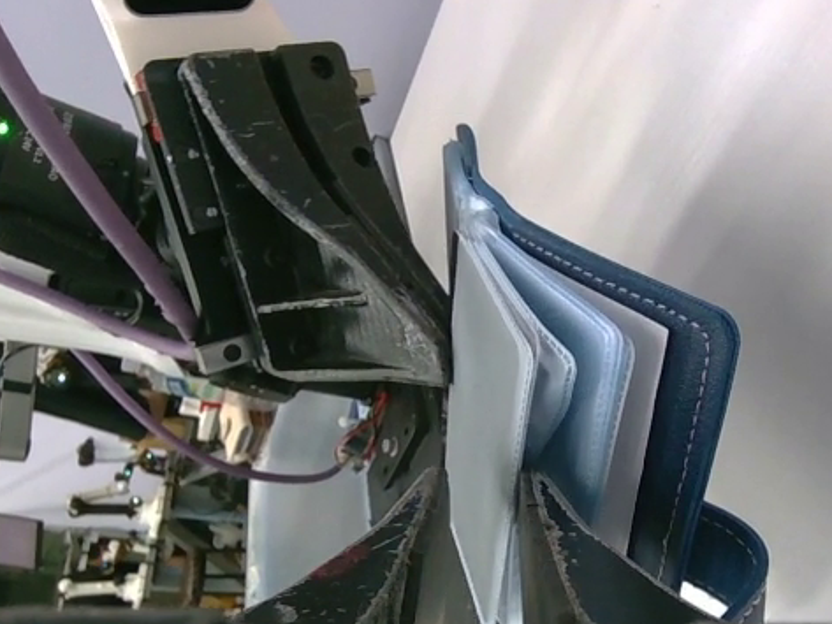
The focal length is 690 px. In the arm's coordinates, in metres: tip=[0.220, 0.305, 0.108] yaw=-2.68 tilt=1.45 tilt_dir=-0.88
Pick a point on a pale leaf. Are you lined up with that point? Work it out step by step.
Pale leaf: pixel (498, 401)
Spot straight below the gripper: (501, 485)
Offset right in the picture: about 0.013 m
Offset up in the picture: about 0.013 m
Picture right, in the arm's axes = (cos(yaw), sin(yaw)) = (cos(-2.68), sin(-2.68)) = (-0.895, -0.445)
Picture up, in the arm's axes = (-sin(yaw), cos(yaw)) = (0.445, -0.895)
Move = offset right * picture right + offset up * picture up = 0.013 * (-0.895, -0.445) + 0.013 * (0.445, -0.895) = (-0.006, -0.017) m
New position = tip + move = (0.220, 0.305) + (-0.006, -0.017) = (0.214, 0.288) m
Length of the move = sqrt((-0.006)^2 + (-0.017)^2) = 0.018 m
Lined up (within 0.02 m)? 0.018 < 0.02, so yes
